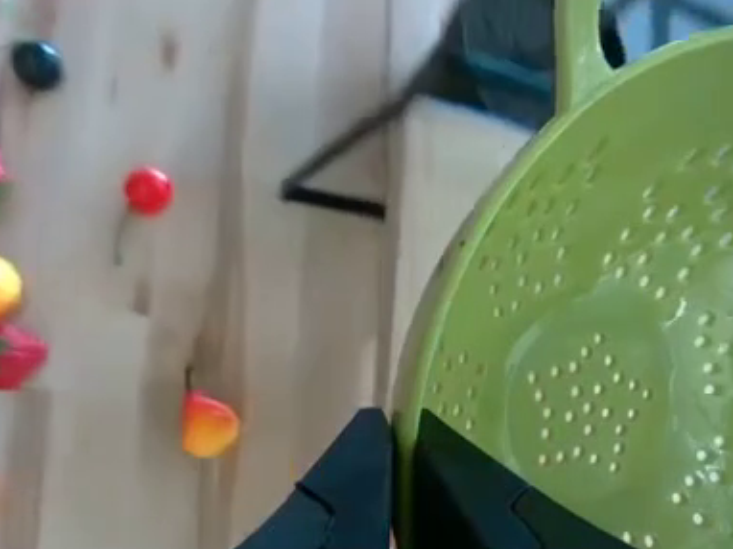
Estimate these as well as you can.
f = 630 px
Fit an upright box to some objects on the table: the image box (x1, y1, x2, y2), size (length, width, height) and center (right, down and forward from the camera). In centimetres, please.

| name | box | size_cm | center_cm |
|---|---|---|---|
| red cherry | [125, 167, 173, 215] | [2.3, 2.2, 1.7] | [-11.9, -4.4, 34.5] |

